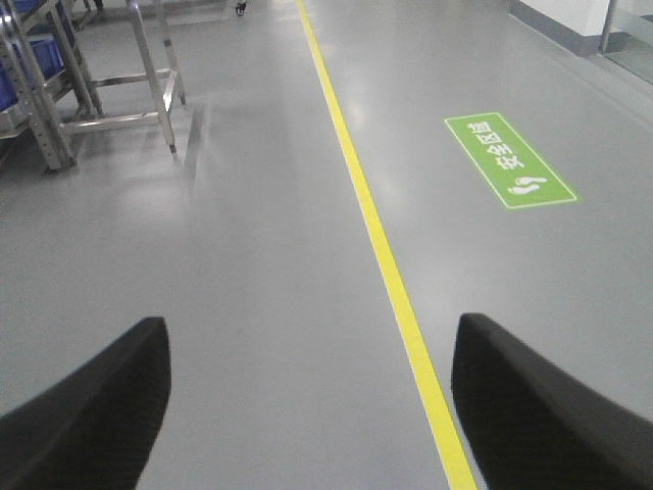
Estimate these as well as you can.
The spot at column 39, row 229 is at a depth of 1.9 metres.
The spot at column 321, row 325 lies at a distance from the spot at column 352, row 425 of about 0.3 metres.
The z-distance from the camera to the spot at column 321, row 307 is 1.5 metres.
The spot at column 355, row 346 is at a depth of 1.4 metres.
The range from the camera to the spot at column 317, row 400 is 1.2 metres.
The depth of the spot at column 33, row 389 is 1.3 metres.
